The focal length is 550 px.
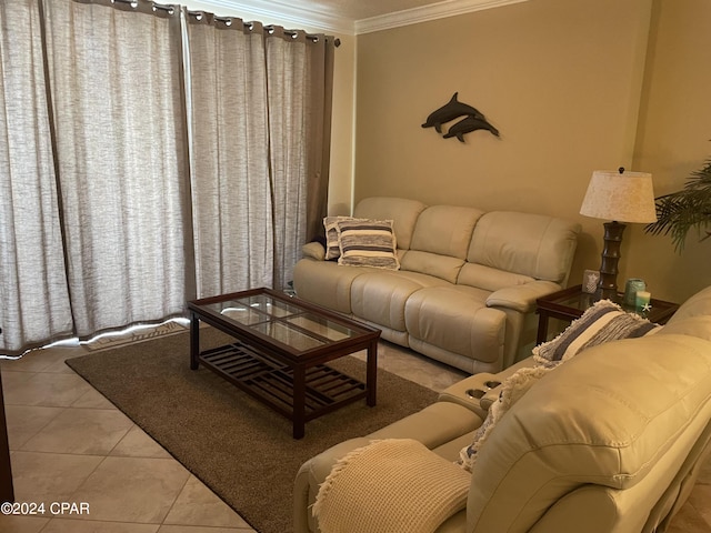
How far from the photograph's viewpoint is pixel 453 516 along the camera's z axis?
49.9 inches

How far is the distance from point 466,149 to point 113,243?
2.70m

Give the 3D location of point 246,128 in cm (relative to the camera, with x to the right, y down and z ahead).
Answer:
(-87, -110, 436)

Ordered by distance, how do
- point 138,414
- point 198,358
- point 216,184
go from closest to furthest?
point 138,414 < point 198,358 < point 216,184

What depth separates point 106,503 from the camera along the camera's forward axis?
7.04 feet

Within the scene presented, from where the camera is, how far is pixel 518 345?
326cm

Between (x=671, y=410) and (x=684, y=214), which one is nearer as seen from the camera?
(x=671, y=410)

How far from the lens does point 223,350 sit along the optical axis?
3490mm

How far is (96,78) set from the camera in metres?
3.55

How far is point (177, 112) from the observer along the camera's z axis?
395 centimetres

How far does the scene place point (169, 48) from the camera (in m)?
3.85

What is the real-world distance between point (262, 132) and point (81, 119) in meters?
1.40

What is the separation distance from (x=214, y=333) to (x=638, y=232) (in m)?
2.99

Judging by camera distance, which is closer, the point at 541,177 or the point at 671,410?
the point at 671,410

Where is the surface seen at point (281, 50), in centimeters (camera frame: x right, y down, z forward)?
(-60, -177, 448)

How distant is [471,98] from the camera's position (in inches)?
166

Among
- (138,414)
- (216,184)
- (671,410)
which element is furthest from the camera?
(216,184)

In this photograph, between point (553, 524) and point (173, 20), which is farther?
point (173, 20)

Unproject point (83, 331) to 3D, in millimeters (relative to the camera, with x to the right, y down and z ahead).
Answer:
(-1850, 443, 3723)

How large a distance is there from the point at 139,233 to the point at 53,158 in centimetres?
74

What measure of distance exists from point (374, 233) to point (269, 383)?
1727 millimetres

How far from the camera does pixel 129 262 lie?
3.90 m

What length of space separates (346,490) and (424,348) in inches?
88.7
